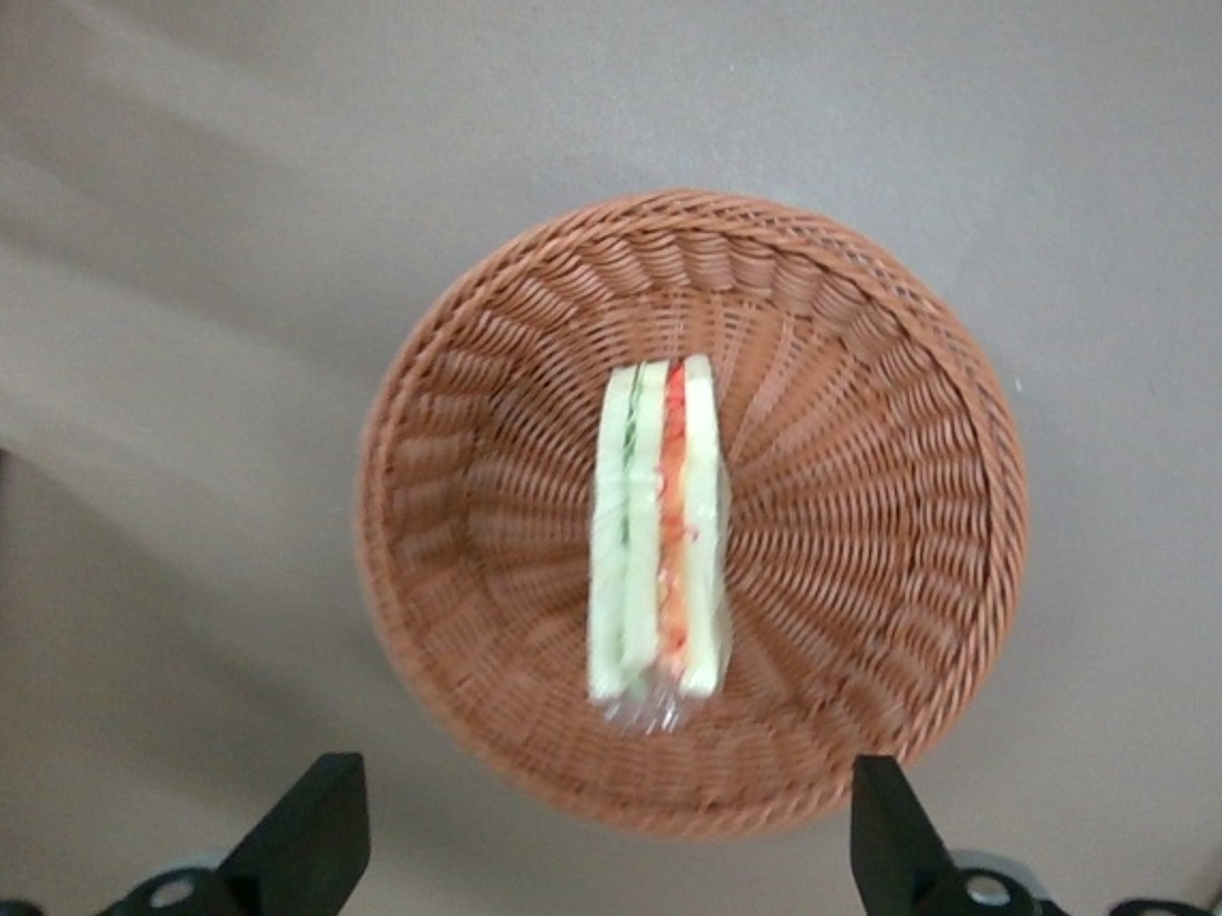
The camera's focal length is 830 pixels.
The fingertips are 26 centimetres off the table.
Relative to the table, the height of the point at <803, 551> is 2 centimetres.
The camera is 40 centimetres above the table.
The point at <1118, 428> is 0 centimetres above the table.
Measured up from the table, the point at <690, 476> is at 8 centimetres.
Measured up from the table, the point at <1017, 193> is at 0 centimetres.
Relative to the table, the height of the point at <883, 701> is 4 centimetres.
